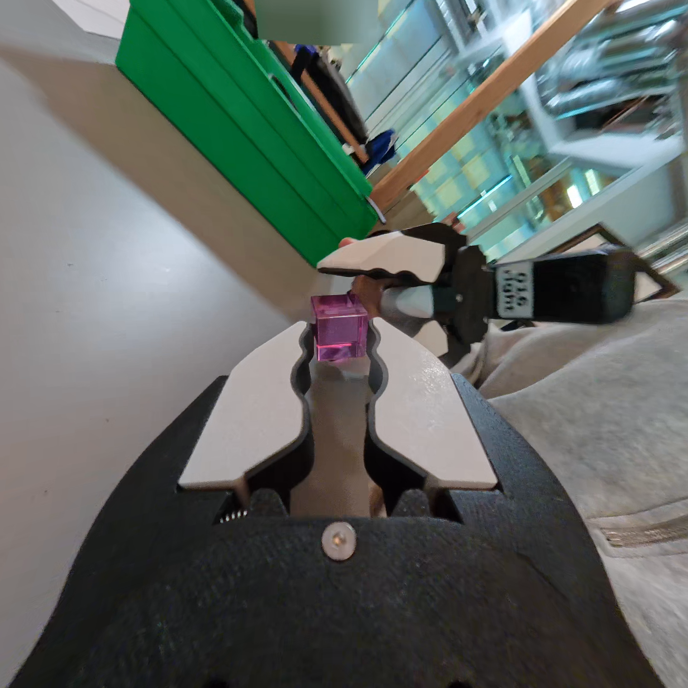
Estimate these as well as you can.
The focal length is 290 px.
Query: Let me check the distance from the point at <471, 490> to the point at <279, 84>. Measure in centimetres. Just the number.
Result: 52.1
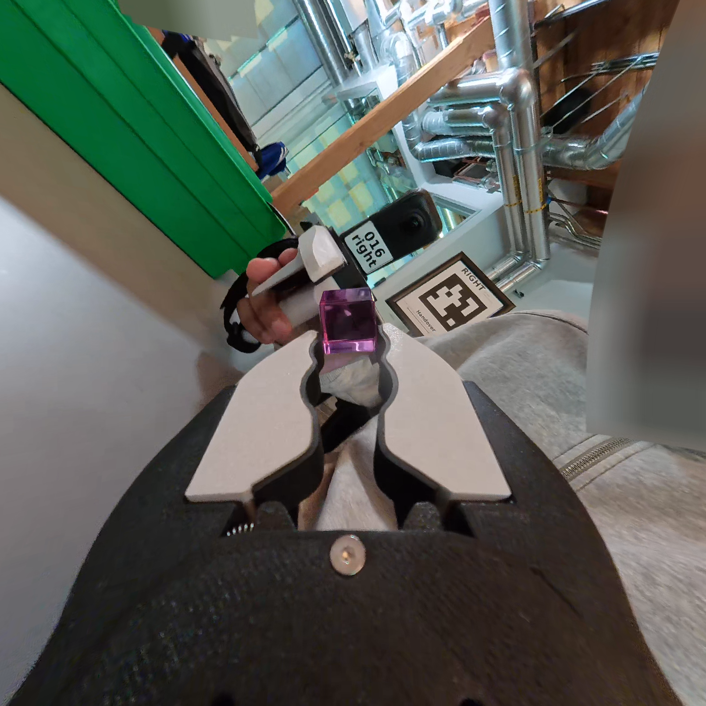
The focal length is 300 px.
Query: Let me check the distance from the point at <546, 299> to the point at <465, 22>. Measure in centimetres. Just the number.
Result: 267.4
